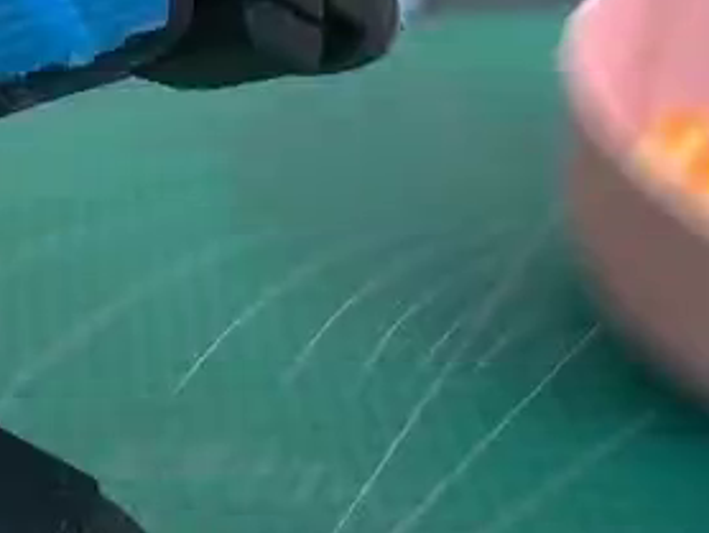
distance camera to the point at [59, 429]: 0.30m
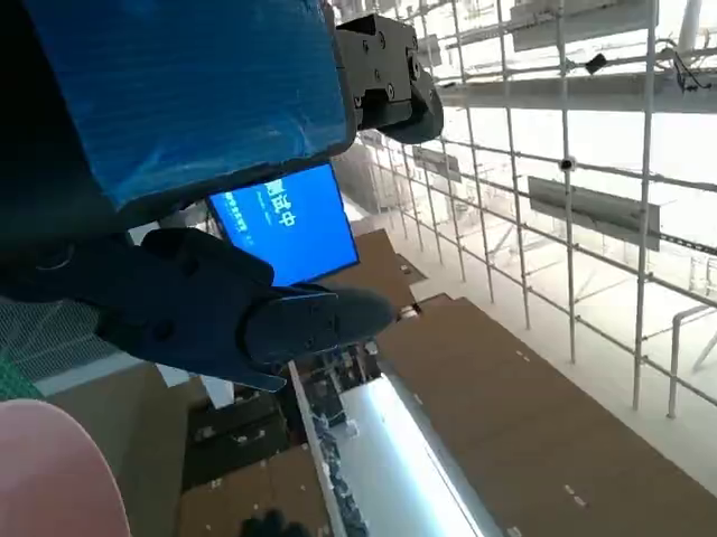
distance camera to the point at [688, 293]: 2.57m
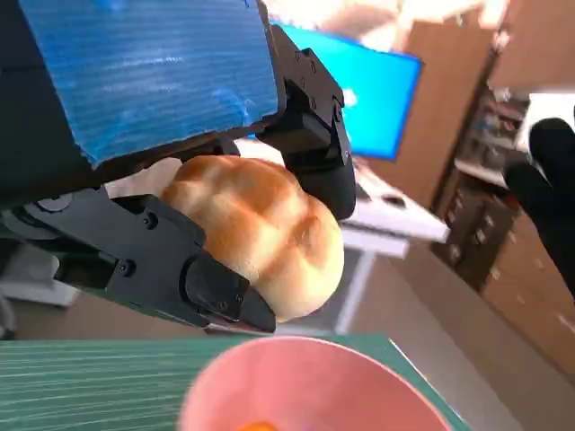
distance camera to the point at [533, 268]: 2.14m
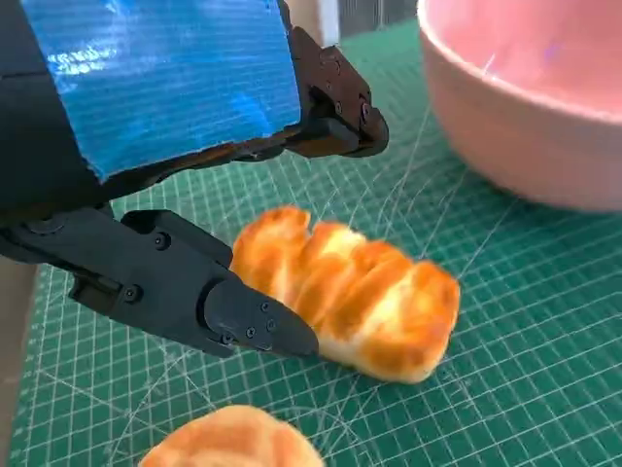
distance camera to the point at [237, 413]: 0.14m
